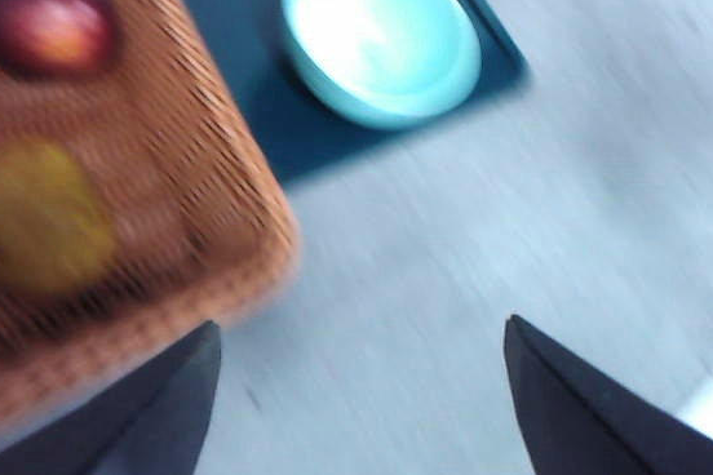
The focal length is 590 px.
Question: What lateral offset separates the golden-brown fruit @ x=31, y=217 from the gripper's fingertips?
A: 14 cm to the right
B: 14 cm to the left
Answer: B

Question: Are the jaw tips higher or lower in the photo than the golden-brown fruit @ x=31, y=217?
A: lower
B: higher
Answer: A

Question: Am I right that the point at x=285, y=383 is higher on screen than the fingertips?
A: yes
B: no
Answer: B

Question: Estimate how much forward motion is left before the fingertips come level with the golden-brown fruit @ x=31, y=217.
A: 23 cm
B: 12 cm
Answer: B

